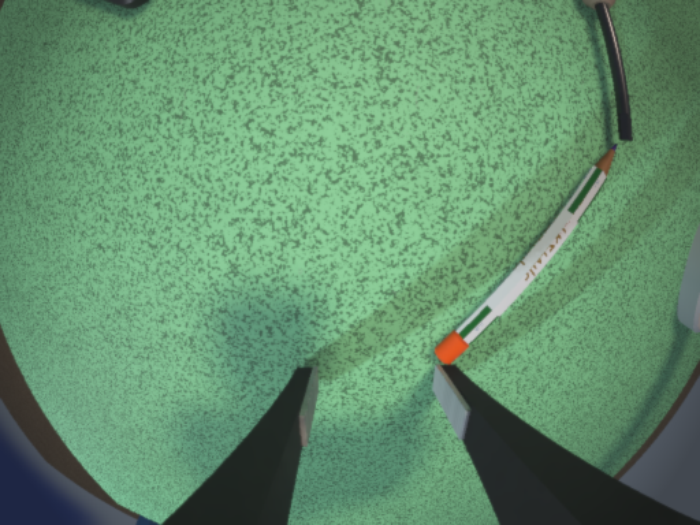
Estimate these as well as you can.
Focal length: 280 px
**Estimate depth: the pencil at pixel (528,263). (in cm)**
~7.9cm.

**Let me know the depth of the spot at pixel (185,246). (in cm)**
~8.2cm.

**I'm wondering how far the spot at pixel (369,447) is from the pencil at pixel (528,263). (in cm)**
~10.6cm.

